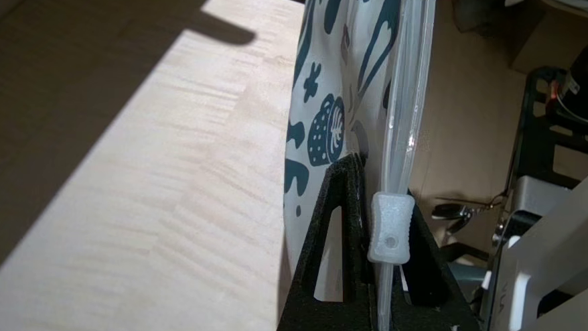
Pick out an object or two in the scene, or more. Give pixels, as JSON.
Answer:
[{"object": "white slider", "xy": [390, 228]}]

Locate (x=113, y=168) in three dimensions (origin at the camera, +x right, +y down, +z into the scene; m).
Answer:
(-0.131, 0.002, 0.327)

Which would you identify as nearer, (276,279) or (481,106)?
(276,279)

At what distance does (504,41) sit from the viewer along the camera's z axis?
1.628 meters

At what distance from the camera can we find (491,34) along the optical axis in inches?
64.67

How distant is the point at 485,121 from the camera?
4.604 feet

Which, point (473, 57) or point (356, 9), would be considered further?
point (473, 57)

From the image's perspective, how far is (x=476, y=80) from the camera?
1.499 metres

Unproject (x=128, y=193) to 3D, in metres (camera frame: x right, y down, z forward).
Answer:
(-0.116, 0.020, 0.316)

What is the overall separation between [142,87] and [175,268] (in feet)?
0.537

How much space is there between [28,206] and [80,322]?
9.4cm

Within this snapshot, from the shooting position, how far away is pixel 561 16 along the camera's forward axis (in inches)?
50.67

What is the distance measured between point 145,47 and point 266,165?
0.537ft

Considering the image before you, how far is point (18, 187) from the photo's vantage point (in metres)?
0.314

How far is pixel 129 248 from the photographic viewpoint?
0.293 meters

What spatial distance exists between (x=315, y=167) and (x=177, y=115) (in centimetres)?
20.8

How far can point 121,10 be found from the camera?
422 mm

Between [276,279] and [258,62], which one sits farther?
[258,62]
